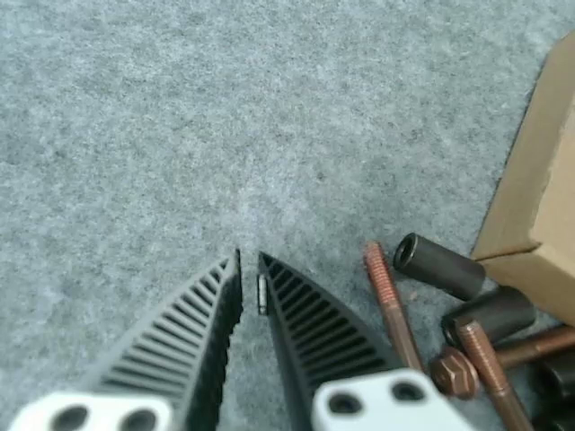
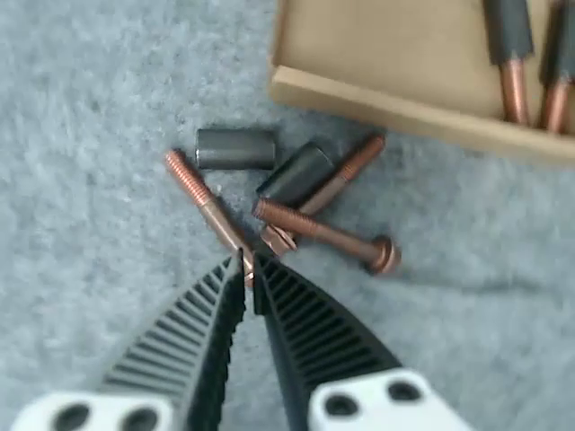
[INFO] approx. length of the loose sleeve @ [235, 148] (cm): 4
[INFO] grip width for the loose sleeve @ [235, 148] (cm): 2
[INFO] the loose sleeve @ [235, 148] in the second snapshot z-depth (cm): 17
